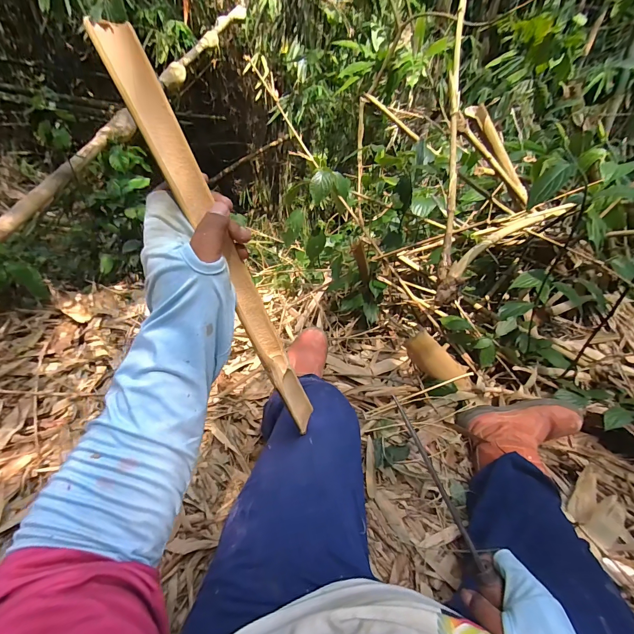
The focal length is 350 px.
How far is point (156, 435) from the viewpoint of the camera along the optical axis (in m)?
0.274

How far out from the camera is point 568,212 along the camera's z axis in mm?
796

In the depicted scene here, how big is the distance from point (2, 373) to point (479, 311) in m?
1.579

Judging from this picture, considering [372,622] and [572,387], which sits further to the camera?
[572,387]

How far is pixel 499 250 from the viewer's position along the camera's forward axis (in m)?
1.050

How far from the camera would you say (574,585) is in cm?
50.8

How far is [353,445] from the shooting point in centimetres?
50.6

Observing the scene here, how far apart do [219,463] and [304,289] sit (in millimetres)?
970

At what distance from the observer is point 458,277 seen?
27.09 inches

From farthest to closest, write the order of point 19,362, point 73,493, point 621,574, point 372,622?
point 19,362
point 621,574
point 372,622
point 73,493

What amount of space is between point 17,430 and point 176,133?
103.4cm

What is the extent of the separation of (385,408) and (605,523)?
0.523 metres

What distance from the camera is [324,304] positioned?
1.318 meters

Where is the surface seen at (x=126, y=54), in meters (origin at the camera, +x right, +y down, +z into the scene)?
(-0.135, -0.186, 0.247)

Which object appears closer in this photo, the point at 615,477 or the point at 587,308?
the point at 615,477

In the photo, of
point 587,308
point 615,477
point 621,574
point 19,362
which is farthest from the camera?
point 19,362

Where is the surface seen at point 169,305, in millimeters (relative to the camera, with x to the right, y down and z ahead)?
(-116, -9, 276)

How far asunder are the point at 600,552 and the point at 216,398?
3.058ft

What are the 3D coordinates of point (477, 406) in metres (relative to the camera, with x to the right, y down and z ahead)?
(0.438, 0.244, 0.953)

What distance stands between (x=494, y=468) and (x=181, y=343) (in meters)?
0.727

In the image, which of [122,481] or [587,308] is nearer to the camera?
[122,481]

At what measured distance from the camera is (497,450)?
800 millimetres

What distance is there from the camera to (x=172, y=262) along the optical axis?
0.272 m
